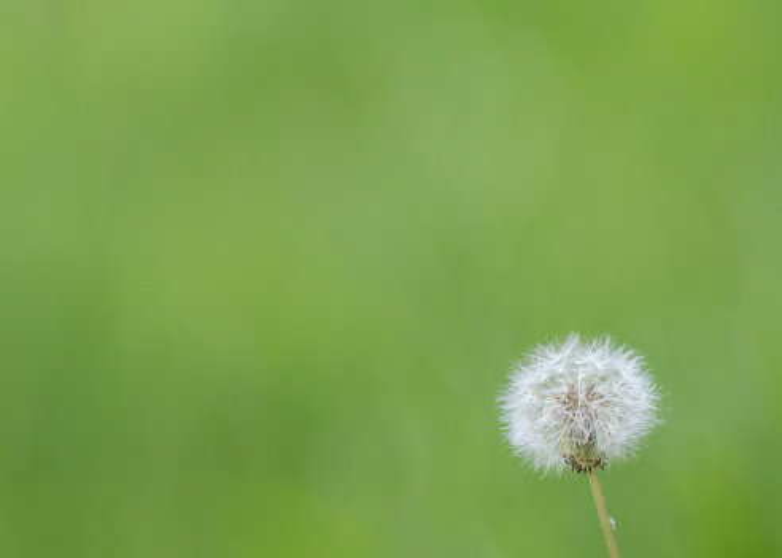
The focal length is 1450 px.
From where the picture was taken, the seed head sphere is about 14 inches away.
